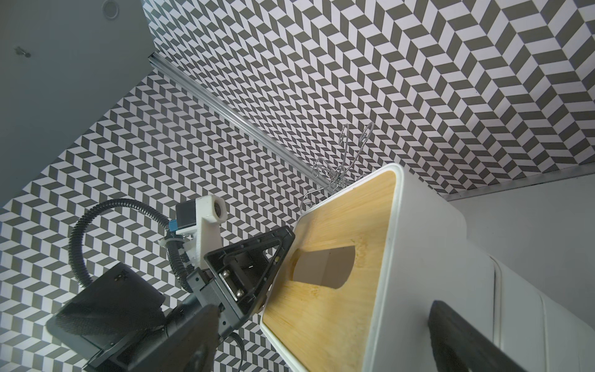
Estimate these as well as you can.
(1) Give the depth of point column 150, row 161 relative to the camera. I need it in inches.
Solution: Approximately 25.4 inches.
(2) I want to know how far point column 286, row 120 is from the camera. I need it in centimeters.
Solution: Around 67.6 centimeters.
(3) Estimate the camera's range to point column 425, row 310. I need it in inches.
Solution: 3.7 inches.
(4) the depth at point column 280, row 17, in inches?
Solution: 16.3 inches.
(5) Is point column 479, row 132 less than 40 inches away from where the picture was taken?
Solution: Yes
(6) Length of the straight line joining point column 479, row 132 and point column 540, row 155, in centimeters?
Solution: Approximately 11.0 centimeters.
